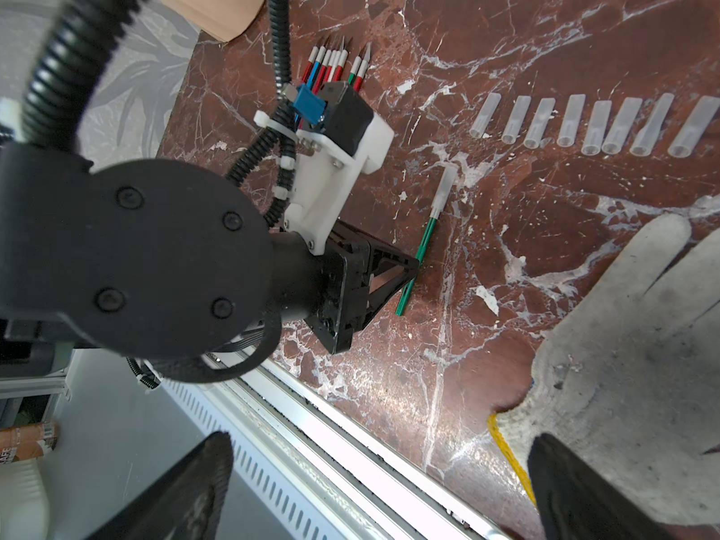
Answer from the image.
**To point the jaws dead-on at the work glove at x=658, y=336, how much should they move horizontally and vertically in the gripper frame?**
right by 186 millimeters and down by 38 millimeters

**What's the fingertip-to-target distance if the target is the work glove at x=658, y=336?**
215 millimeters

